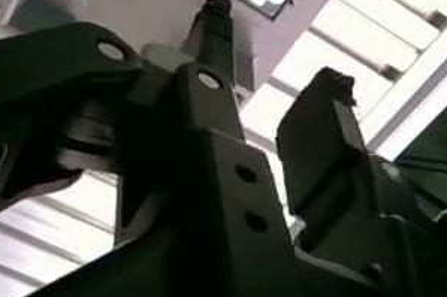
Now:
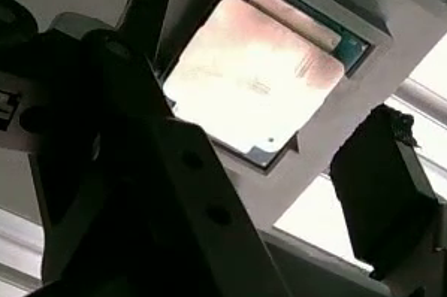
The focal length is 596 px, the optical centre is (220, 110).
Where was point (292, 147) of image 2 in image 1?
[289, 1]
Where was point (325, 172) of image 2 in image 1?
[310, 31]
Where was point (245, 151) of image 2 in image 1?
[261, 4]
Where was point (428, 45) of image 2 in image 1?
out of view
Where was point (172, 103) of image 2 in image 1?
out of view
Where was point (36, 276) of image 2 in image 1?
hidden
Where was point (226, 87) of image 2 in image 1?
out of view
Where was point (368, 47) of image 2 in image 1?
out of view
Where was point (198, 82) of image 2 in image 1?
out of view
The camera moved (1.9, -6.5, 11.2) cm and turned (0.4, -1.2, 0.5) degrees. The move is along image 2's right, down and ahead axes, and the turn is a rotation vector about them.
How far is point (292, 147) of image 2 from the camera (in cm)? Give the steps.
Match in image 1: (289, 1)
Lens distortion: small
With the camera's turn undone = (289, 1) rotated by (-0.4, 1.2, -0.5) degrees = (301, 4)
Shift in y = 4 - 147 = -143 px
Pixels from centre = 4 - 110 = -106 px
Depth = (focal length * move down - pixels from centre * move ahead) / shift = (596 * (-6.5) - (-106) * 11.2) / (-143) = (-3874 - (-1187.2)) / (-143) = -2686.8 / (-143) = 18.8 cm
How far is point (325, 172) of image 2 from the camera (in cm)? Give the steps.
Match in image 1: (310, 31)
Lens distortion: small
With the camera's turn undone = (310, 31) rotated by (-0.4, 1.2, -0.5) degrees = (322, 34)
Shift in y = 34 - 172 = -138 px
Pixels from centre = 34 - 110 = -76 px
Depth = (focal length * move down - pixels from centre * move ahead) / shift = (596 * (-6.5) - (-76) * 11.2) / (-138) = (-3874 - (-851.2)) / (-138) = -3022.8 / (-138) = 21.9 cm
